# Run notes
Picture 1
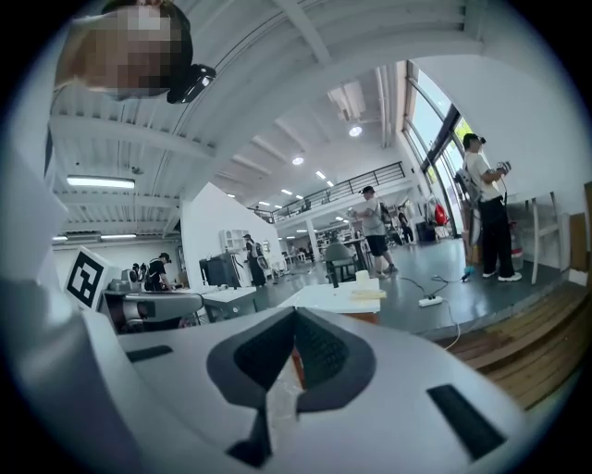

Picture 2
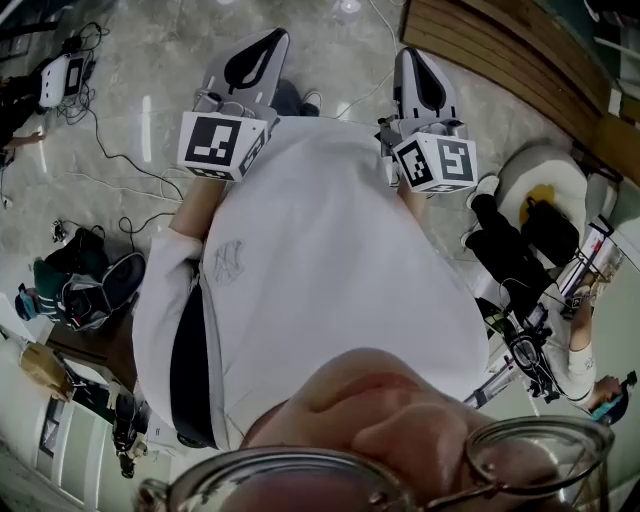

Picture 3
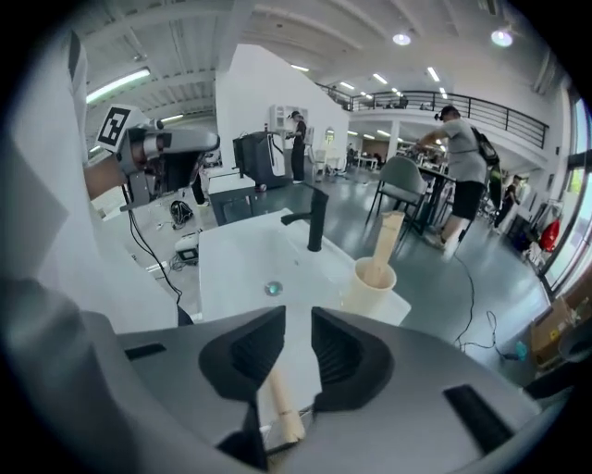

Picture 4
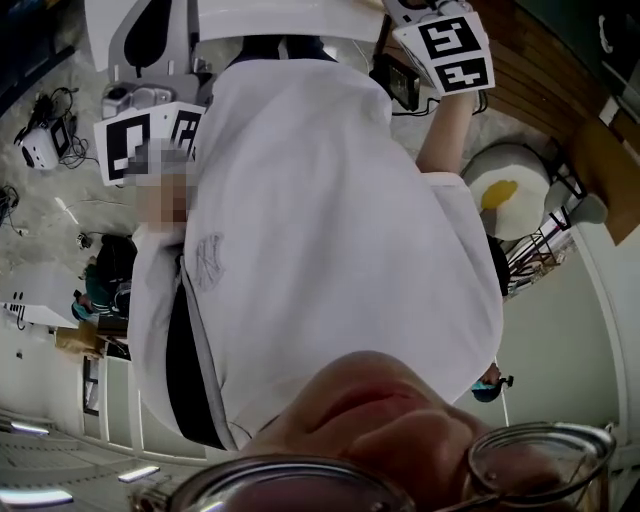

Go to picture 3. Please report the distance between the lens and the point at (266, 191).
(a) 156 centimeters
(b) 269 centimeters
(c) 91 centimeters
b
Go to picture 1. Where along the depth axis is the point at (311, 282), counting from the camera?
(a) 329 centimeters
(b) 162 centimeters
a
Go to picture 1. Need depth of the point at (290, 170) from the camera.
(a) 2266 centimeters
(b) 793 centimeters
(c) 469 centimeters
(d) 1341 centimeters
b
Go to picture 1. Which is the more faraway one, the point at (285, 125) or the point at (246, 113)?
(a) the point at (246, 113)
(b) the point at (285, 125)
b
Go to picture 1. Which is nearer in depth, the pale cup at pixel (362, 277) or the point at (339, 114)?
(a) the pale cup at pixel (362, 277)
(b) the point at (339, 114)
a
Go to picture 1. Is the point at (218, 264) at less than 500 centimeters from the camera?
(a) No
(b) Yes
b
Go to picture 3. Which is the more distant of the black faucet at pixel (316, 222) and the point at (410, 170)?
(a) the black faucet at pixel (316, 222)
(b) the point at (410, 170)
b
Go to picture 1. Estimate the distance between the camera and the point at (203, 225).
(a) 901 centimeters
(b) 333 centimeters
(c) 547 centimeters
b
